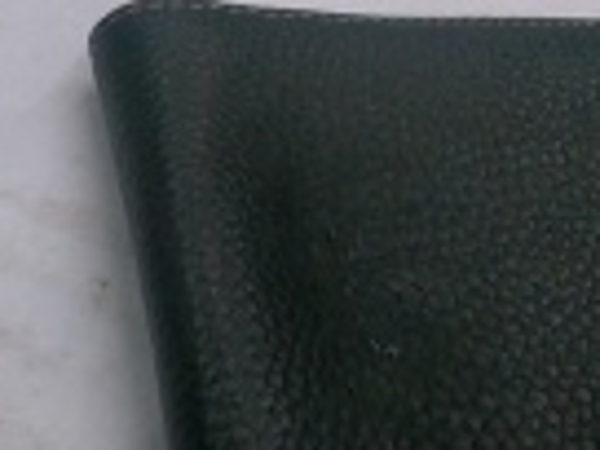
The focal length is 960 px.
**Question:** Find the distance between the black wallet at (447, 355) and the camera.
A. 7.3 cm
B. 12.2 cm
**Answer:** B. 12.2 cm

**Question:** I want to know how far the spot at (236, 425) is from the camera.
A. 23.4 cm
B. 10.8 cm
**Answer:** B. 10.8 cm

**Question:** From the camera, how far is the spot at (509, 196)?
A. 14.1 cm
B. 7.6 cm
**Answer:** A. 14.1 cm

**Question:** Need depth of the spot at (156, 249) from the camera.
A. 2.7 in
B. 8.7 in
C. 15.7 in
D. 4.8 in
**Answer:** D. 4.8 in

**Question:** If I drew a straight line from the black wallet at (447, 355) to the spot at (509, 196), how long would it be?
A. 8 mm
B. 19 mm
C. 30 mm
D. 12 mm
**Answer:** C. 30 mm

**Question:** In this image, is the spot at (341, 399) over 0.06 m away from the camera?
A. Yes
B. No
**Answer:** A. Yes

